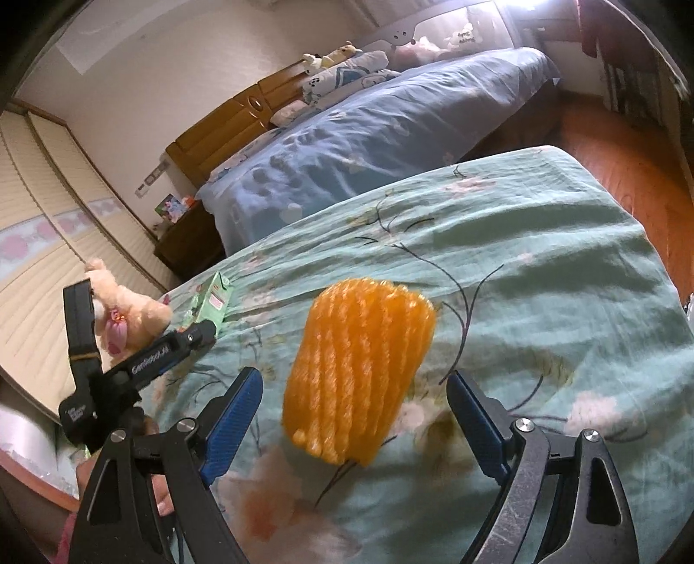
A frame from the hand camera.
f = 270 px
how far is the surface at (152, 204) from the surface at (513, 221) in real life
[centimetres] A rough figure will do.

253

Estimate the distance from the camera to the surface at (451, 355). [centimetres] A rough figure will do.

13

Of the surface at (525, 367) and the surface at (152, 204), is the latter farther from the camera?

Yep

Taking the surface at (513, 221) as the reference, how far behind it is the surface at (214, 101) in depth? [centimetres] A rough figure will do.

150

